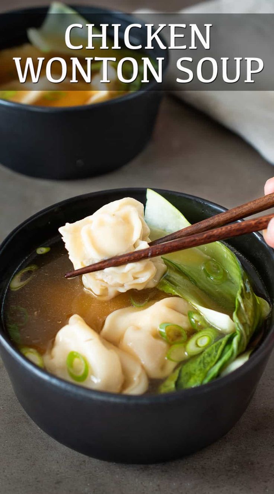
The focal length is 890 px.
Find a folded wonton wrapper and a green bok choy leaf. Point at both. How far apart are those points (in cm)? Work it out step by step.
Folded wonton wrapper: at (110, 243), depth ~ 42.7 cm
Green bok choy leaf: at (207, 294), depth ~ 44.5 cm
Difference across the image ~ 5.4 cm
Depth difference = 44.5 - 42.7 = 1.8 cm
Total distance = sqrt(difference across the image**2 + depth difference**2) = sqrt(5.4**2 + 1.8**2) = 5.7 cm
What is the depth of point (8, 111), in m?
0.558
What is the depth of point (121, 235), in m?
0.427
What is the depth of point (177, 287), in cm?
44.6
